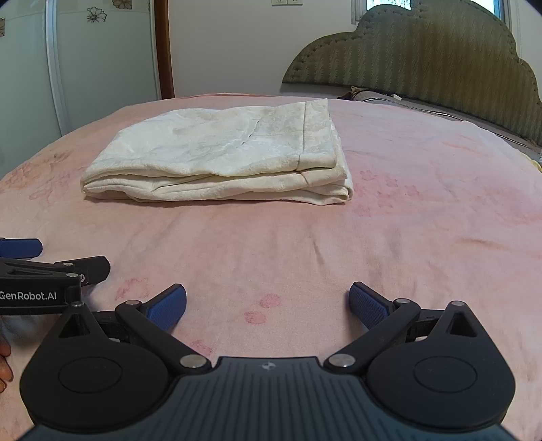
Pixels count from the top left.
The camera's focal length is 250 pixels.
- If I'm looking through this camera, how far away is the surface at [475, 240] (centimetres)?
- It's about 17.5 centimetres away.
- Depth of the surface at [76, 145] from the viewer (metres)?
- That's 0.387 metres.
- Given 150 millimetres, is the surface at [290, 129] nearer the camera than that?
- Nope.
